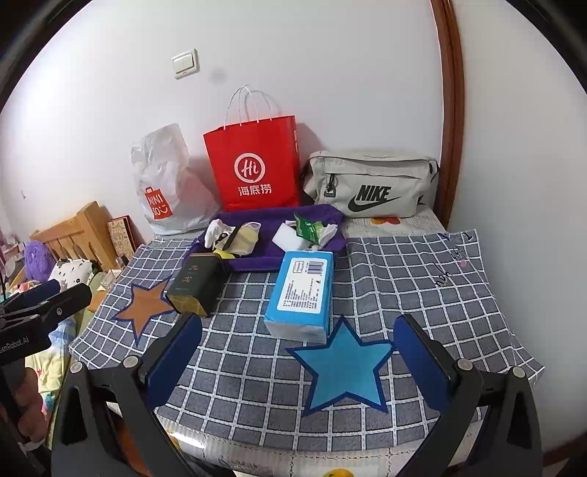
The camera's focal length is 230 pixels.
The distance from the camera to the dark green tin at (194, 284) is 37.2 centimetres.
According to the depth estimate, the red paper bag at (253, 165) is 55.2 centimetres from the camera.
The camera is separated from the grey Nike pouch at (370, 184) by 53.8 centimetres.
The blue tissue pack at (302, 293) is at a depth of 34.2 centimetres.
